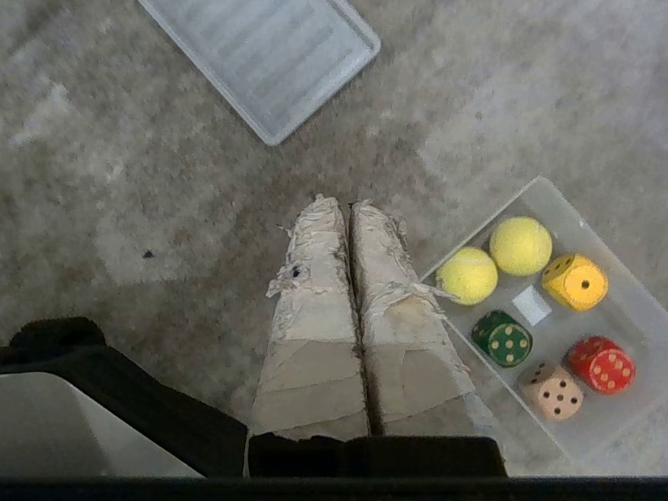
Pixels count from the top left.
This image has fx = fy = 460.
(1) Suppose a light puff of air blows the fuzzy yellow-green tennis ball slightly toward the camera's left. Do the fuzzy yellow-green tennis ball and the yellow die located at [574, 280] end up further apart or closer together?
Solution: Further apart.
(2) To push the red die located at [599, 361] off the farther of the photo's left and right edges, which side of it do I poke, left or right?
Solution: Right.
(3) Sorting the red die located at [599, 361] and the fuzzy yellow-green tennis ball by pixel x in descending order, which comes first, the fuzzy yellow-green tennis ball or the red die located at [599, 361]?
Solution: The red die.
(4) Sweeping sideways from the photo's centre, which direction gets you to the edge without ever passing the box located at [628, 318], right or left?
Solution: Left.
